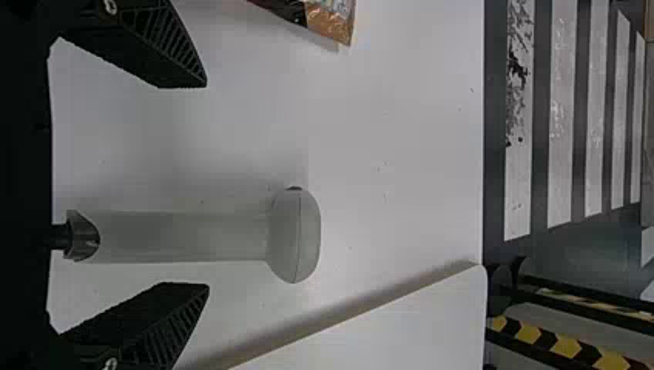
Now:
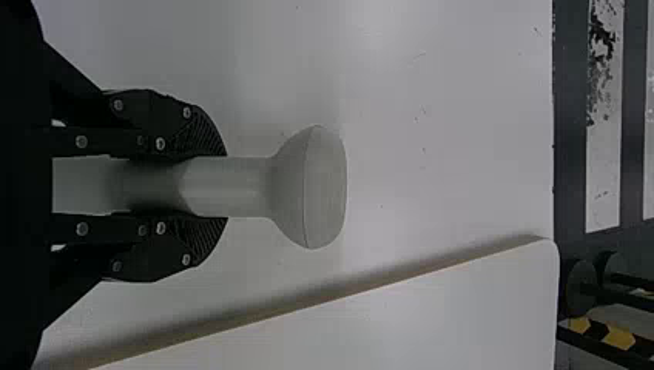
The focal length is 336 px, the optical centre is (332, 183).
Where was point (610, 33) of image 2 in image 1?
[523, 67]
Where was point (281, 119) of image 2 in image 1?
[268, 176]
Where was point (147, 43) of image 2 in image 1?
[153, 114]
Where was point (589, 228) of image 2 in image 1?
[507, 237]
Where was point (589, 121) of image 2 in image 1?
[508, 142]
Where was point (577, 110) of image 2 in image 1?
[498, 133]
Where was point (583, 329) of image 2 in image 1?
[501, 326]
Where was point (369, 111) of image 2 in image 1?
[341, 165]
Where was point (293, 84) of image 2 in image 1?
[279, 144]
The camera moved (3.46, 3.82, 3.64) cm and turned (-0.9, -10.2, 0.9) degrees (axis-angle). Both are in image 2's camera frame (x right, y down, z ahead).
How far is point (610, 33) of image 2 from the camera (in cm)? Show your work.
Same point in image 1: (523, 67)
Lens distortion: small
With the camera's turn undone = (523, 67) rotated by (0.9, 10.2, -0.9) degrees = (611, 41)
Shift in y = 41 - 33 = 8 px, too small to triangulate
Depth ≈ 196.0 cm
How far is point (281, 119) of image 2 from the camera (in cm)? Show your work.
Same point in image 1: (268, 176)
Lens distortion: small
With the camera's turn undone = (268, 176) rotated by (0.9, 10.2, -0.9) degrees = (328, 171)
Shift in y = 171 - 119 = 52 px
Pixels from centre = 171 - 183 = -12 px
Depth = (focal length · move down - pixels from centre · move ahead) / shift = (336 · 3.82 - (-12) · 3.64) / 52 = (1283.52 - (-43.68)) / 52 = 1327.2 / 52 = 25.5 cm
